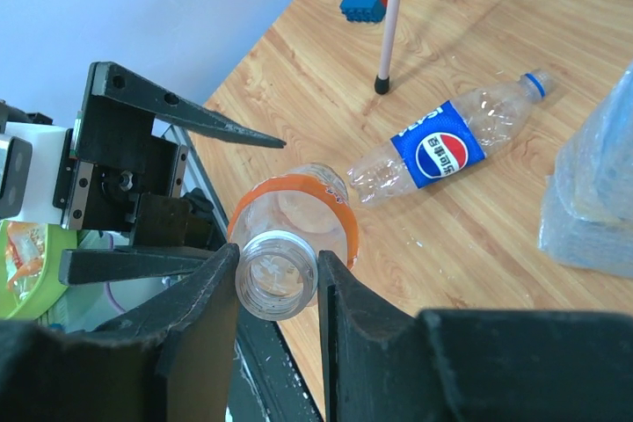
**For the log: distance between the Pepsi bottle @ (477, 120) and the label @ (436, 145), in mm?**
48

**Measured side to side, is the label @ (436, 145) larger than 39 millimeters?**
yep

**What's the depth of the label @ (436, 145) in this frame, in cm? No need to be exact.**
41

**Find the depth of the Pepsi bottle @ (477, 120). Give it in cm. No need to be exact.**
40

